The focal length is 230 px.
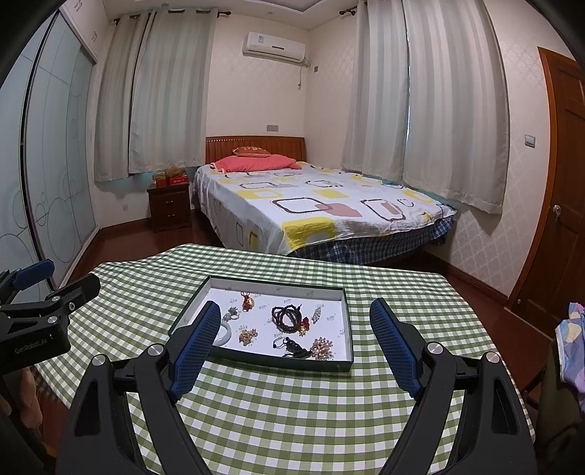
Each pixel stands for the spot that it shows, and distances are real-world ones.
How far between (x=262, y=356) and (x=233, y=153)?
2581 mm

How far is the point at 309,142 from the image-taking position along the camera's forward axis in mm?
2885

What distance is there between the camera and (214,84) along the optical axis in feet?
6.777

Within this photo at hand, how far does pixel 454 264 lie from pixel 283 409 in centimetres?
181.1

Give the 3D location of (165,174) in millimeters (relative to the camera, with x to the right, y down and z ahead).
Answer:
(-1395, -754, 2032)

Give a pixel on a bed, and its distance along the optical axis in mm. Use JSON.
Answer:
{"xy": [311, 205], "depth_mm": 1004}

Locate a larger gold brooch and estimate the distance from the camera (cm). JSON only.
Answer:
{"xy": [322, 344], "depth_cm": 37.9}

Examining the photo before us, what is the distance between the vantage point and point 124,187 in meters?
1.952

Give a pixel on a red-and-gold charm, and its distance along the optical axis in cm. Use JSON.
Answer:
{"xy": [247, 301], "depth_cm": 48.1}

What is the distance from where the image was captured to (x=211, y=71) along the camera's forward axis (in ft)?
6.431

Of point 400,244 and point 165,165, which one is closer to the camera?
point 400,244

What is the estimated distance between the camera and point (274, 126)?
2.702 m

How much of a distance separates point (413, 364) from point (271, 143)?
3.001 metres

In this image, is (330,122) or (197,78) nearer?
(197,78)

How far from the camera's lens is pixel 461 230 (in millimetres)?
1399

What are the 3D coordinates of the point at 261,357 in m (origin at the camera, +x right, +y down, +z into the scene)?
(-0.055, 0.181, 0.327)

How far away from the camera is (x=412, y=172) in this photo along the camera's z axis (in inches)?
65.14

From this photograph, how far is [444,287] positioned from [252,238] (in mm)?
770

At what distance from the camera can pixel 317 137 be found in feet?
8.909

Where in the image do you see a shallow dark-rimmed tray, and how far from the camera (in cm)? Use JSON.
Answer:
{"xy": [256, 360], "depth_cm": 33.5}

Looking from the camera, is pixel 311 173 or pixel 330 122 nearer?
pixel 311 173
